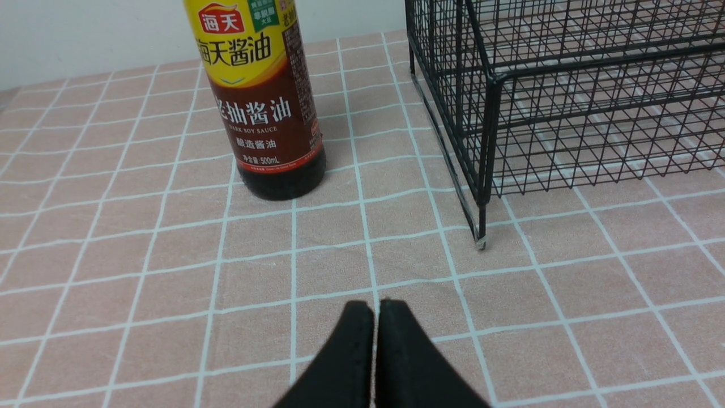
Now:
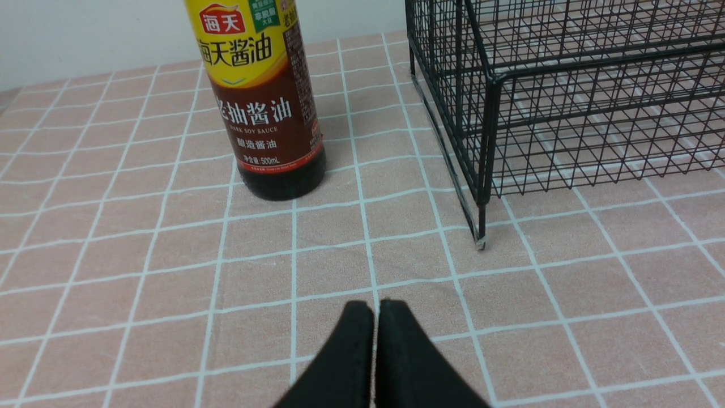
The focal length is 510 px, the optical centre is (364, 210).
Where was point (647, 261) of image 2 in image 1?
[647, 261]
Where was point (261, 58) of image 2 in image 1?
[261, 57]
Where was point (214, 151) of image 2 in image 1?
[214, 150]
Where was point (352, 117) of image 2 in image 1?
[352, 117]
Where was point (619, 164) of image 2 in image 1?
[620, 164]
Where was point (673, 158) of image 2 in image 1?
[674, 158]
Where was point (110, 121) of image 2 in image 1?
[109, 121]
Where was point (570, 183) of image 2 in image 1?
[570, 183]
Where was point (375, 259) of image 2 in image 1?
[375, 259]
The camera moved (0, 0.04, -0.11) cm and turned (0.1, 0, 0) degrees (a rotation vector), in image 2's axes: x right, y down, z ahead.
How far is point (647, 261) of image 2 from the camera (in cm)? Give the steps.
Match in image 1: (647, 261)
Lens distortion: small
With the camera's turn undone = (647, 261) rotated by (-0.1, 0, 0) degrees = (647, 262)
Disparity in y = 262 − 261 = 1 px, too small to triangulate
Depth ≈ 31.8 cm
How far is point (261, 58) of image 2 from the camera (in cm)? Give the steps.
Match in image 1: (261, 57)
Lens distortion: small
With the camera's turn undone = (261, 57) rotated by (-0.1, 0, 0) degrees = (261, 58)
Disparity in x = 261 − 261 = 0 px, too small to triangulate
Depth ≈ 30.5 cm
